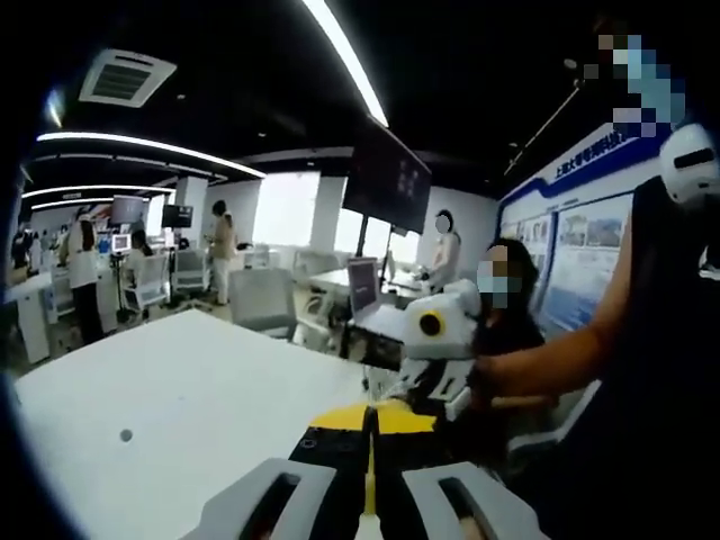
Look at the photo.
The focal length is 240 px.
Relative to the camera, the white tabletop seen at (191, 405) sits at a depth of 15.9 inches.
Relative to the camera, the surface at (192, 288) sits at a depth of 92.1 inches.
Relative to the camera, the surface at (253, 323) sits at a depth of 50.8 inches.
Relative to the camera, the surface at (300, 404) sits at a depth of 21.2 inches.
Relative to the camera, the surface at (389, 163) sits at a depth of 30.2 inches.
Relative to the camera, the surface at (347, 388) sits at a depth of 25.5 inches.
